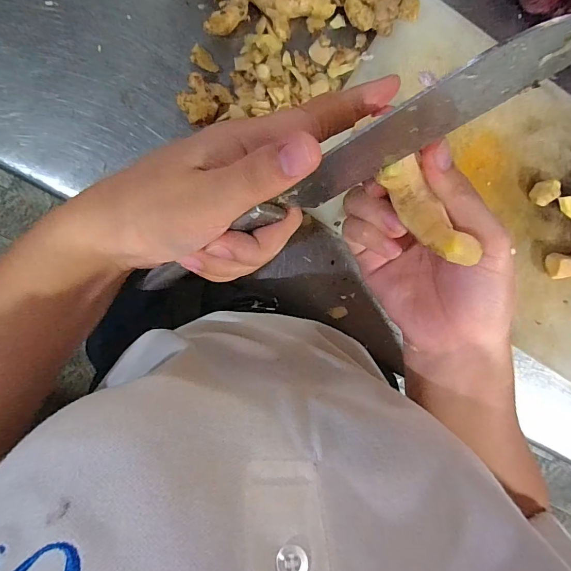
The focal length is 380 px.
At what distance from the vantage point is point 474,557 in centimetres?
15.9

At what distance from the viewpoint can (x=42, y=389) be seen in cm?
21.2

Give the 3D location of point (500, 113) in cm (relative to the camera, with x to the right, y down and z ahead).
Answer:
(21.8, -17.5, 37.8)

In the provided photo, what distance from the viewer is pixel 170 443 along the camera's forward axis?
157 millimetres

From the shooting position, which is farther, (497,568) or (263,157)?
(497,568)

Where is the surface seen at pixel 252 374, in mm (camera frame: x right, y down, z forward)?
(-19, 49, 219)

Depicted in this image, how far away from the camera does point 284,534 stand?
146 millimetres

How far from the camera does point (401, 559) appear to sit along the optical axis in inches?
5.98

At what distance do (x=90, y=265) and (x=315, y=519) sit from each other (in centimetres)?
14.4

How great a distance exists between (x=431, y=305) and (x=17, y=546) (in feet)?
0.646

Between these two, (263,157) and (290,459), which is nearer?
(263,157)

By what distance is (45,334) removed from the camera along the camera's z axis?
0.198 m

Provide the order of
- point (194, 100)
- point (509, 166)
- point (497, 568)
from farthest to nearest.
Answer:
point (509, 166) → point (194, 100) → point (497, 568)

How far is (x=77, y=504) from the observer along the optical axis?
5.43 inches

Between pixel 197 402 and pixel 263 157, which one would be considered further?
pixel 197 402

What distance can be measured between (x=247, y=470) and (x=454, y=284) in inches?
5.08

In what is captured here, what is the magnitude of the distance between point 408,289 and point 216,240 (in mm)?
111

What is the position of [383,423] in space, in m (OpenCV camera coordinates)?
(0.047, 0.066, 0.191)

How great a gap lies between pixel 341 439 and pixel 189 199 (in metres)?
0.128

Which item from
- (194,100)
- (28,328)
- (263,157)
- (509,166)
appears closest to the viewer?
(263,157)

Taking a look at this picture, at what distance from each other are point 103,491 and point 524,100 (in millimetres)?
473

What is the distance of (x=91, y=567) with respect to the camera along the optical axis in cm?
12.7

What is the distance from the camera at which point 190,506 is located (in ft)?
0.471
